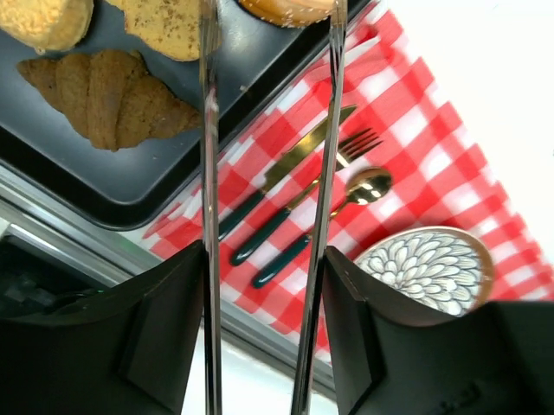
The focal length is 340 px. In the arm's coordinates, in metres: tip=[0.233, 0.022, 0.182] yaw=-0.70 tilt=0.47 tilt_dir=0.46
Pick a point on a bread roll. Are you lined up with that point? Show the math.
Bread roll: pixel (47, 25)
Where the gripper would land: (233, 148)
Gap right in the image ≈ -0.113 m
Gap up in the image ≈ 0.093 m
Image right, in the arm's axes = (cos(yaw), sin(yaw)) = (cos(-0.70), sin(-0.70)) = (0.765, -0.644)
Image up, in the arm's axes = (-sin(yaw), cos(yaw)) = (0.644, 0.765)
Move = gap right × image right + gap up × image up = -0.113 × (0.765, -0.644) + 0.093 × (0.644, 0.765) = (-0.027, 0.144) m
Target = tip + move = (0.233, 0.022) + (-0.027, 0.144) = (0.206, 0.166) m
Distance to move = √((-0.027)² + 0.144²) = 0.147 m
Lined up (within 0.02 m)? 0.147 ≥ 0.02, so no
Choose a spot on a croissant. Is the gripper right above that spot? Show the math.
Croissant: pixel (114, 104)
Where the gripper would land: (233, 148)
Gap right in the image ≈ -0.081 m
Gap up in the image ≈ 0.046 m
Image right, in the arm's axes = (cos(yaw), sin(yaw)) = (cos(-0.70), sin(-0.70)) = (0.765, -0.644)
Image up, in the arm's axes = (-sin(yaw), cos(yaw)) = (0.644, 0.765)
Move = gap right × image right + gap up × image up = -0.081 × (0.765, -0.644) + 0.046 × (0.644, 0.765) = (-0.032, 0.087) m
Target = tip + move = (0.233, 0.022) + (-0.032, 0.087) = (0.201, 0.109) m
Distance to move = √((-0.032)² + 0.087²) = 0.093 m
Lined up (within 0.02 m)? 0.093 ≥ 0.02, so no
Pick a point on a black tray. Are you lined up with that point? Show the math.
Black tray: pixel (119, 189)
Where the gripper would land: (233, 148)
Gap right in the image ≈ -0.103 m
Gap up in the image ≈ -0.036 m
Image right, in the arm's axes = (cos(yaw), sin(yaw)) = (cos(-0.70), sin(-0.70)) = (0.765, -0.644)
Image up, in the arm's axes = (-sin(yaw), cos(yaw)) = (0.644, 0.765)
Move = gap right × image right + gap up × image up = -0.103 × (0.765, -0.644) + (-0.036) × (0.644, 0.765) = (-0.102, 0.039) m
Target = tip + move = (0.233, 0.022) + (-0.102, 0.039) = (0.131, 0.061) m
Distance to move = √((-0.102)² + 0.039²) = 0.109 m
Lined up (within 0.02 m)? 0.109 ≥ 0.02, so no
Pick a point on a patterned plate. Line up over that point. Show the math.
Patterned plate: pixel (439, 265)
Where the gripper would land: (233, 148)
Gap right in the image ≈ 0.234 m
Gap up in the image ≈ -0.155 m
Image right, in the arm's axes = (cos(yaw), sin(yaw)) = (cos(-0.70), sin(-0.70)) = (0.765, -0.644)
Image up, in the arm's axes = (-sin(yaw), cos(yaw)) = (0.644, 0.765)
Move = gap right × image right + gap up × image up = 0.234 × (0.765, -0.644) + (-0.155) × (0.644, 0.765) = (0.079, -0.269) m
Target = tip + move = (0.233, 0.022) + (0.079, -0.269) = (0.312, -0.247) m
Distance to move = √(0.079² + (-0.269)²) = 0.280 m
Already lined up (within 0.02 m)? 0.280 ≥ 0.02, so no
